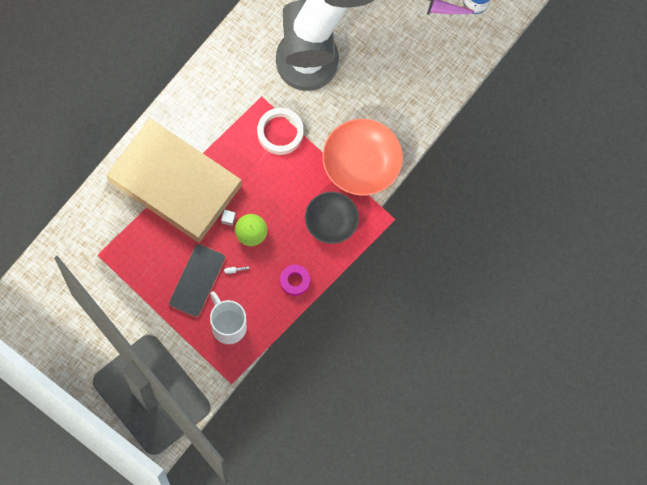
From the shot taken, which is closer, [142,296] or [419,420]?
[142,296]

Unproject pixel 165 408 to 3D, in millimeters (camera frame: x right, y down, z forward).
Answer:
(-324, 341, 3691)

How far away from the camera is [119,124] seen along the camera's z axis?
15.282 feet

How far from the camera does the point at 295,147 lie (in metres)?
3.961

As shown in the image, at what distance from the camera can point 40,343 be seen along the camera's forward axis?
3.848m

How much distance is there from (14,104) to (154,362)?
112.1 centimetres

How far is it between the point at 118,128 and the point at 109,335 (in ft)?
3.706

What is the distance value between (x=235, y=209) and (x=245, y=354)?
12.71 inches

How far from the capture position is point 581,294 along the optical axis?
4575 mm

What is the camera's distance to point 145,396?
3644 mm

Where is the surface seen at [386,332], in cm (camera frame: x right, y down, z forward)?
(15.8, 22.7, 453.6)

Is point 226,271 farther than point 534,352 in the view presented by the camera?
No

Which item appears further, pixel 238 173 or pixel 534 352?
pixel 534 352

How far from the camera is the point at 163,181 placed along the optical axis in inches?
153.46

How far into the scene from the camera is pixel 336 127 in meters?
3.992

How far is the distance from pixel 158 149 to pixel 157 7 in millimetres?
930

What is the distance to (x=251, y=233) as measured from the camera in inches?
151.93
